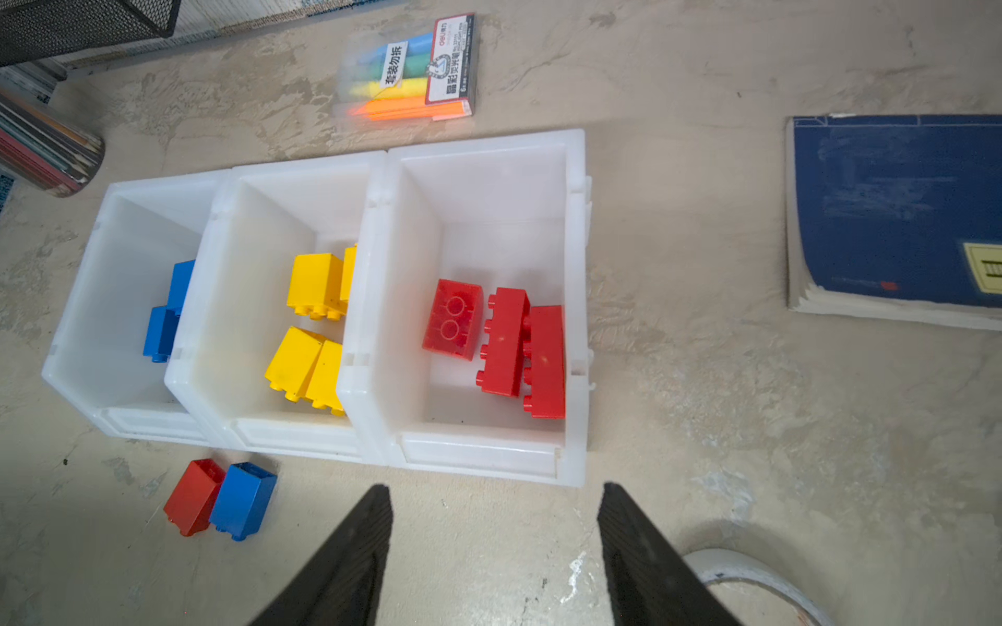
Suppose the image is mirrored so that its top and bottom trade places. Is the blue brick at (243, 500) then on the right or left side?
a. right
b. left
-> b
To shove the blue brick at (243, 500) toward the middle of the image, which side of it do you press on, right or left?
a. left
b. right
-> a
